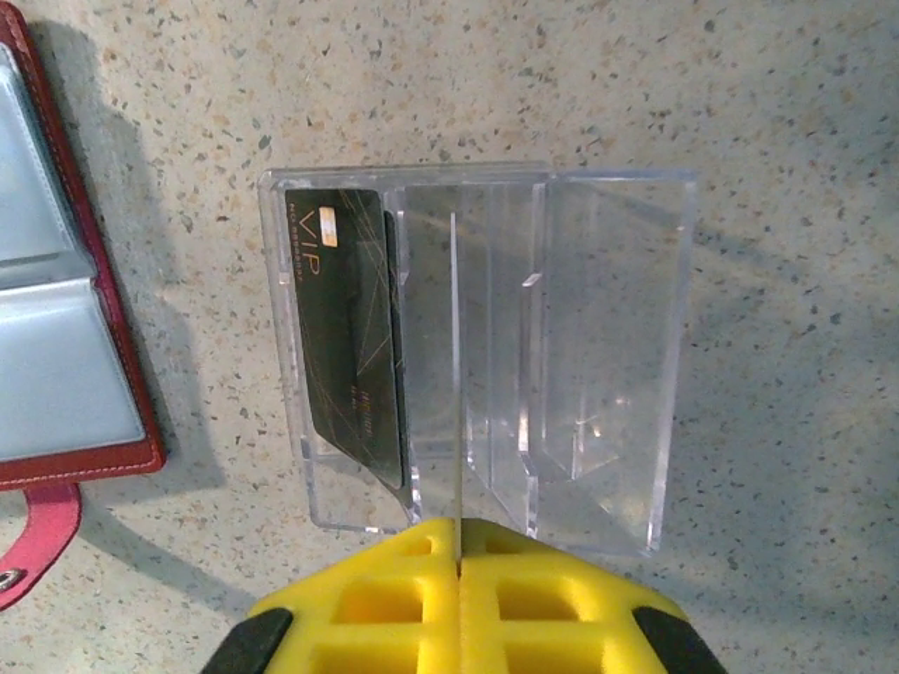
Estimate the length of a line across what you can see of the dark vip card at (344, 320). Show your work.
Physical size ≈ 8.5 cm
Endpoints: (336, 188), (353, 459)
Size in pixels = √((353 - 336)² + (459 - 188)²) = 272 px
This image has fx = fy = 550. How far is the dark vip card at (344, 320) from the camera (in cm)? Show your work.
Depth = focal length · physical size / size in pixels = 550 · 8.5 / 272 = 17.2 cm
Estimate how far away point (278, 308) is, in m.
0.19
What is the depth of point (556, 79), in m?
0.17
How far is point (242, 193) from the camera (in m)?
0.18
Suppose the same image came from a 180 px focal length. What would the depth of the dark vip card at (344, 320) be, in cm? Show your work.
Depth = focal length · physical size / size in pixels = 180 · 8.5 / 272 = 5.6 cm
